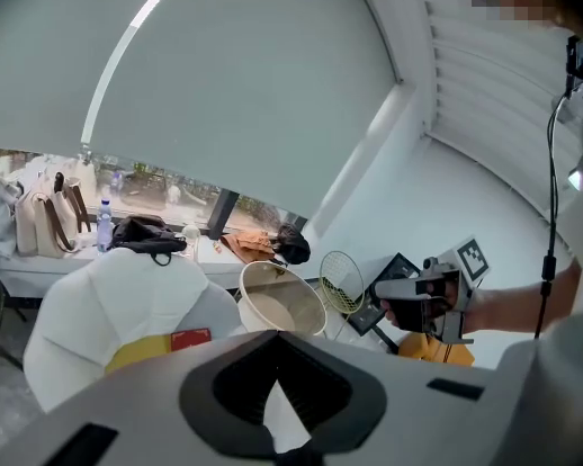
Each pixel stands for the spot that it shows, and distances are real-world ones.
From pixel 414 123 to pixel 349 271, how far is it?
6.971 feet

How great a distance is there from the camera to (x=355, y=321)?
1909mm

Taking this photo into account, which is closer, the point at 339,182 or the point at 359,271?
the point at 339,182

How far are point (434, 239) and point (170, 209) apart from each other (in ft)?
9.351

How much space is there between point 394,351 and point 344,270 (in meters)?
1.347

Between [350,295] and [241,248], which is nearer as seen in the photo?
[241,248]

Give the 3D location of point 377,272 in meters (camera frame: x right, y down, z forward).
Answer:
(1.194, 0.530, 2.189)

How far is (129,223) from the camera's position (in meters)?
0.516

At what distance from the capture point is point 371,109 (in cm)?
135.8

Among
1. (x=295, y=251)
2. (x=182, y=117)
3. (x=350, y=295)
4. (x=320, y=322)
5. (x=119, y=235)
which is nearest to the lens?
(x=119, y=235)

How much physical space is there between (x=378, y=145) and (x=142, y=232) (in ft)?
6.203

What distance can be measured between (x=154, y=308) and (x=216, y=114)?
2.958 feet

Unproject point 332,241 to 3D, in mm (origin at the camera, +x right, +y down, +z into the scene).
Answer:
(470, 92, 1928)

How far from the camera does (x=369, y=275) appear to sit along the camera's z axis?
7.359ft

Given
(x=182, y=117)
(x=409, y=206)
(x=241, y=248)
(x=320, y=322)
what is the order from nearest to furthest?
1. (x=182, y=117)
2. (x=320, y=322)
3. (x=241, y=248)
4. (x=409, y=206)

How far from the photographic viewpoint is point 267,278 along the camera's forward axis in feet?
4.221

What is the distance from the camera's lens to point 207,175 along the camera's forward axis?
32.69 inches

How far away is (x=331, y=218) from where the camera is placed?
5.442 ft

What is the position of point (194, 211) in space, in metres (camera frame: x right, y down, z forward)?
(-0.762, -0.187, 1.223)

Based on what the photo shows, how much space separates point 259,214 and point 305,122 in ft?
3.029

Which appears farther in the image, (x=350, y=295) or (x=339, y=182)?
(x=350, y=295)

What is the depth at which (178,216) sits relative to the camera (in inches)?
42.06

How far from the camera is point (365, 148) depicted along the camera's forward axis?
1.543 m
